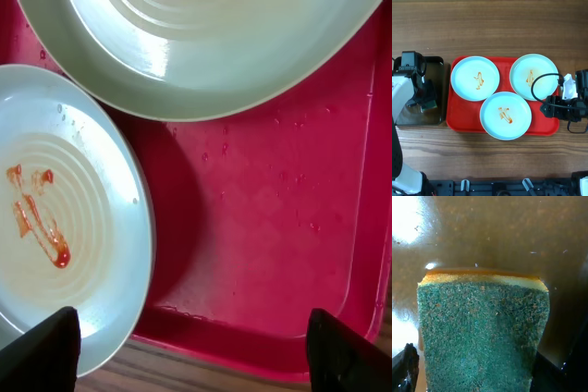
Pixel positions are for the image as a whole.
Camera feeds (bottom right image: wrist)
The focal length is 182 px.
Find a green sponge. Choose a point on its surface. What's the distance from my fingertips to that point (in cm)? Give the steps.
Where the fingertips would meet: pixel (467, 356), depth ≈ 9.5 cm
Green sponge: pixel (483, 333), depth ≈ 7.7 cm
Forward = object depth - fingertip depth = 7.7 - 9.5 = -1.8 cm
Right of the fingertips ≈ 0.7 cm
Down from the fingertips ≈ -1.6 cm
Straight-line distance = √(forward² + right² + down²) = √((-1.8)² + 0.7² + (-1.6)²) = 2.5 cm
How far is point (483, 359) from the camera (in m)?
0.081
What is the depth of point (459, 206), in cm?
8.9
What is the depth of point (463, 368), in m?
0.083
